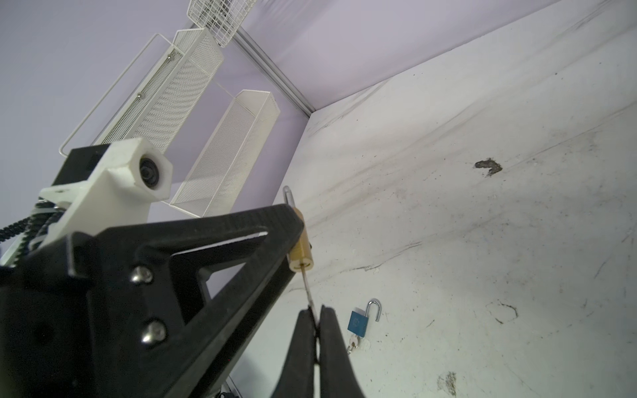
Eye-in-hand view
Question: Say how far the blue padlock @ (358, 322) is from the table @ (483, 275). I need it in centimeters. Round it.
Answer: 16 cm

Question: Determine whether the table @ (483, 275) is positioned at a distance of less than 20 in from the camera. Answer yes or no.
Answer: Yes

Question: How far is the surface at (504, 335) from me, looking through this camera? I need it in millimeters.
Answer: 217 mm

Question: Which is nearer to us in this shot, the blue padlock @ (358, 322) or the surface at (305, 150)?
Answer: The blue padlock @ (358, 322)

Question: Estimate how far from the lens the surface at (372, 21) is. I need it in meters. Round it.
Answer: 0.49 m

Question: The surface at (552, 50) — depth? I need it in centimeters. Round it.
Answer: 31 cm

